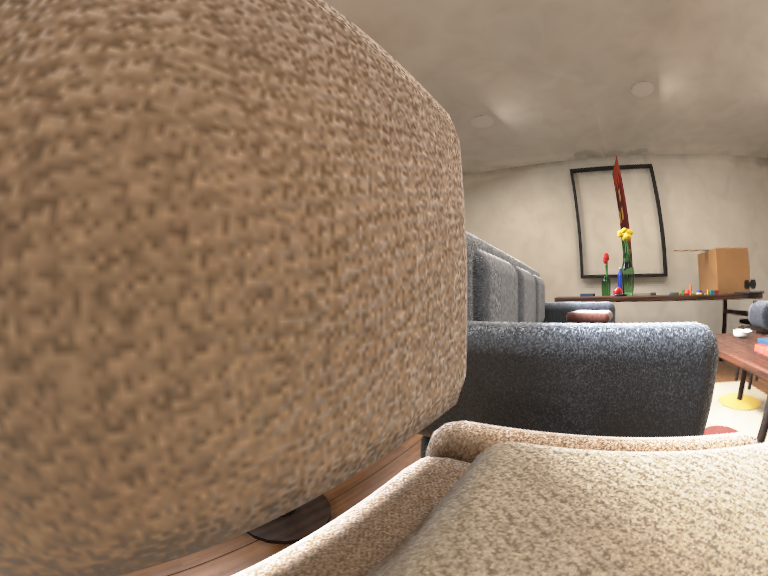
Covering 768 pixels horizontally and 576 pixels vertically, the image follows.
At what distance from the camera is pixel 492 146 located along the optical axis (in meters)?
3.383

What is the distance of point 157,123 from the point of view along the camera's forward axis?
10.9cm

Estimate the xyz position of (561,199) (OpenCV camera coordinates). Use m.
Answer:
(2.460, -1.227, 3.538)

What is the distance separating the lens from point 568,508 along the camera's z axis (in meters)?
0.165

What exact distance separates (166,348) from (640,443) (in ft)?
1.843

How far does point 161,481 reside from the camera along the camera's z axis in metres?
0.104

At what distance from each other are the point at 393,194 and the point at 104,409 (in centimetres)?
28.3

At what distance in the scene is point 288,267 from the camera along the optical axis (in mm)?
186

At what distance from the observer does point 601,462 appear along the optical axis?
21.7cm

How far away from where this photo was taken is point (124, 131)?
0.311ft

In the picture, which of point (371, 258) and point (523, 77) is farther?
point (523, 77)

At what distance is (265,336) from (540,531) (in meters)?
0.241

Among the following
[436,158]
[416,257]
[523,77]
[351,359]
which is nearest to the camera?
[351,359]

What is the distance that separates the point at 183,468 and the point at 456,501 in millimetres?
215

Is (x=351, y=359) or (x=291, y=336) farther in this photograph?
(x=351, y=359)

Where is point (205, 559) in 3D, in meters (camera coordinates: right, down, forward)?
(-0.539, 0.821, 0.522)

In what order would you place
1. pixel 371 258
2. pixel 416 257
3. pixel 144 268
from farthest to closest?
pixel 416 257
pixel 371 258
pixel 144 268

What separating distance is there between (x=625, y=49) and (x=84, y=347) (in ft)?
9.867

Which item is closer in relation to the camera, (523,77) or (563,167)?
(523,77)

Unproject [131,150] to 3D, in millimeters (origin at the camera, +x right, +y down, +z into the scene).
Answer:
(-125, -68, 100)

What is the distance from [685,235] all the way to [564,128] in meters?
2.192

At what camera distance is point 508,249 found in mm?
4019

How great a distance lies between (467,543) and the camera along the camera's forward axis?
15.2 centimetres
